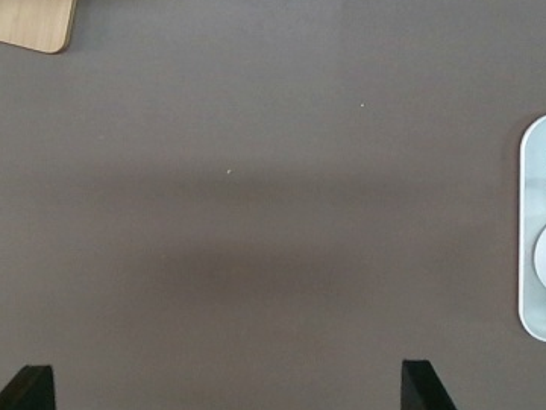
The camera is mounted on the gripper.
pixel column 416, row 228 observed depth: 54.9 cm
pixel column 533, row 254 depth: 55.9 cm
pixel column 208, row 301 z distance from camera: 56.0 cm
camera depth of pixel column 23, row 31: 48.8 cm
